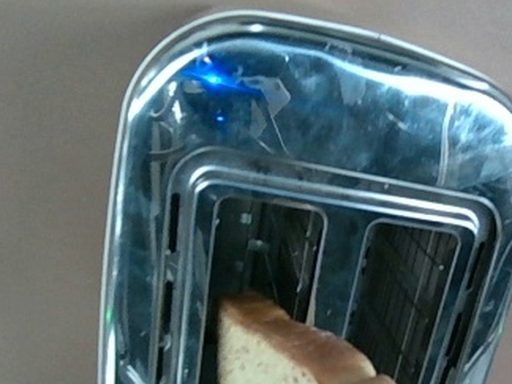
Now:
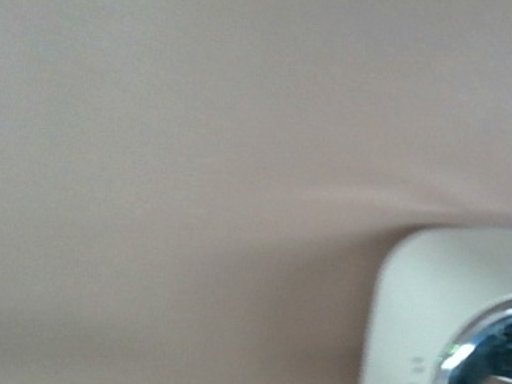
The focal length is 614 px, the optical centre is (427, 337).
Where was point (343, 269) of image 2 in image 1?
[118, 55]
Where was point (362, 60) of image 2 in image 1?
out of view
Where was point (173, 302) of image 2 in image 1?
out of view
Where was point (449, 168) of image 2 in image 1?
out of view
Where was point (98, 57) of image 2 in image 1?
out of view
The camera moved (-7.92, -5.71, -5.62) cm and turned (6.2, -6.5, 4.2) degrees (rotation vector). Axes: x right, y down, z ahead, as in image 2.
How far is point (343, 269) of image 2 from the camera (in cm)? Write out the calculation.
In image 1: (118, 55)
Lens distortion: small
Without the rotation = (118, 55) rotated by (-6.2, 6.5, -4.2) degrees = (195, 162)
Disparity in x = 195 − 343 = -148 px
Pixels from centre = 195 − 427 = -232 px
Depth = (focal length × move right − pixels from centre × move ahead) ÷ disparity = (614 × (-7.92) − (-232) × (-5.62)) ÷ (-148) = (-4862.88 − 1303.84) ÷ (-148) = -6166.72 ÷ (-148) = 41.7 cm
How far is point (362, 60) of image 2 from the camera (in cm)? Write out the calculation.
In image 1: out of view, so can't triangulate
Estimated depth ≈ 36.6 cm
